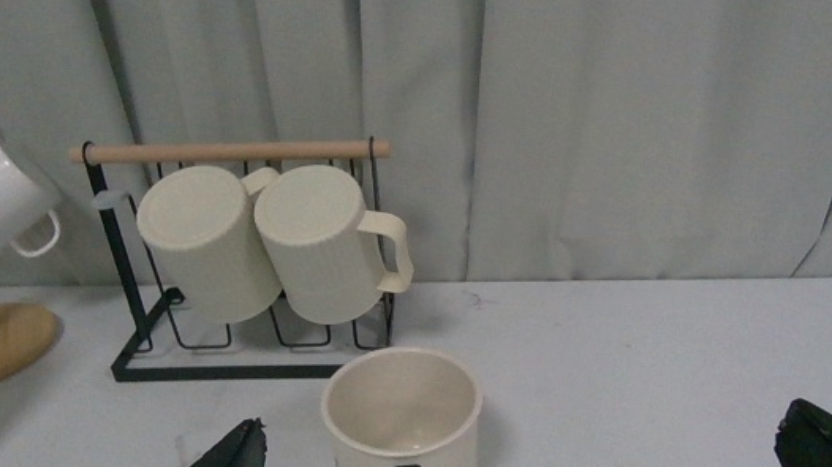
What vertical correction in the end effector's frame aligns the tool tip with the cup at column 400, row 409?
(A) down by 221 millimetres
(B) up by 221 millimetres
A
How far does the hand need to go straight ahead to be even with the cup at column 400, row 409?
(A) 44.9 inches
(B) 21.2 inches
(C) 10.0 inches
C
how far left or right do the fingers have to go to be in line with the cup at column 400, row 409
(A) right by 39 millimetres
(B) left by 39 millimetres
B
